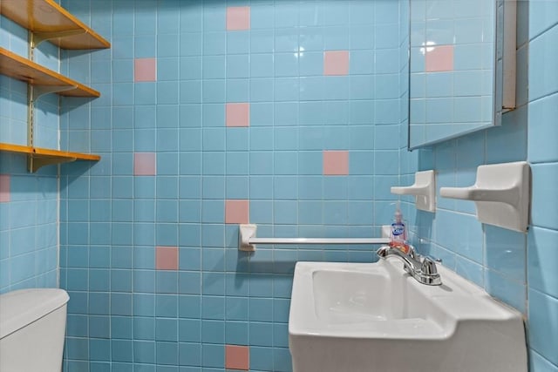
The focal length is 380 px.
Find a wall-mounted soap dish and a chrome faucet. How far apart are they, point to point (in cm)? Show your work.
Wall-mounted soap dish: at (499, 194), depth ≈ 71.6 cm
Chrome faucet: at (413, 264), depth ≈ 95.8 cm
Offset in the image plane ≈ 19.4 cm
Depth offset = 95.8 - 71.6 = 24.2 cm
Straight-line distance = sqrt(offset in the image plane^2 + depth offset^2) = sqrt(19.4^2 + 24.2^2) = 31.0 cm
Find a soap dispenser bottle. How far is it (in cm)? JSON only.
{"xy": [398, 231], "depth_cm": 124.1}
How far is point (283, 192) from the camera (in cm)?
136.0
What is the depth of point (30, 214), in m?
1.30
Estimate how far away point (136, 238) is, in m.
1.41
